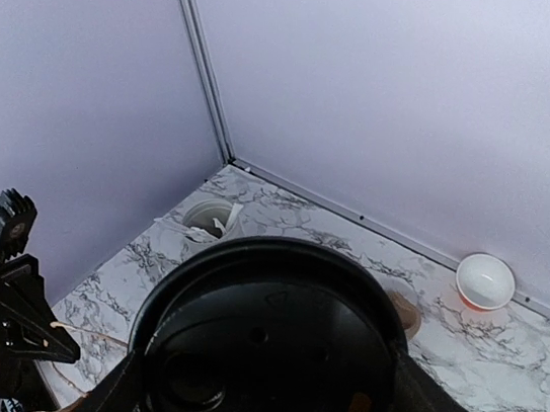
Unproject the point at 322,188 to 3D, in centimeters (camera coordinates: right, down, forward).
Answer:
(11.3, -4.1, 82.6)

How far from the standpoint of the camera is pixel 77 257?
2.484 ft

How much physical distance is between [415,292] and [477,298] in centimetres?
12.1

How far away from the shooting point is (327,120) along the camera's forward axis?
0.68 m

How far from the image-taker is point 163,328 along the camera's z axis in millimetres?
85

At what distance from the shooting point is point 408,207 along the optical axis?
0.67 meters

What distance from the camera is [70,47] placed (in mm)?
562

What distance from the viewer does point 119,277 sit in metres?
0.73

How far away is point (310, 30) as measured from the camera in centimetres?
56.8

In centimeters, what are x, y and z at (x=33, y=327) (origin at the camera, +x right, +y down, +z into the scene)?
(-18.1, 9.4, 21.0)

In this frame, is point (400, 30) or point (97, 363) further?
point (97, 363)

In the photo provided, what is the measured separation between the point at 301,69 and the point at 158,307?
626 millimetres

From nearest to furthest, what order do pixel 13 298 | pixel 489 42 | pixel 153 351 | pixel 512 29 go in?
pixel 153 351, pixel 13 298, pixel 512 29, pixel 489 42

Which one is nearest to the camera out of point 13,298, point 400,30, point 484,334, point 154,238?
point 13,298

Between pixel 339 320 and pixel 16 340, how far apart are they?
27.8 centimetres

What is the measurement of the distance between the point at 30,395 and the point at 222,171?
0.73 meters

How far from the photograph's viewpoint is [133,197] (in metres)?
0.83

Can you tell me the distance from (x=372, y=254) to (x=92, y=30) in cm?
73.6

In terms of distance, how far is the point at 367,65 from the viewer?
0.54 metres

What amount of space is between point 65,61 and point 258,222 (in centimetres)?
54.9

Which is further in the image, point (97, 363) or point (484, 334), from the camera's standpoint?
point (97, 363)

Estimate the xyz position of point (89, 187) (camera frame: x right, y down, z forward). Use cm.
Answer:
(-42.4, -3.9, 72.3)
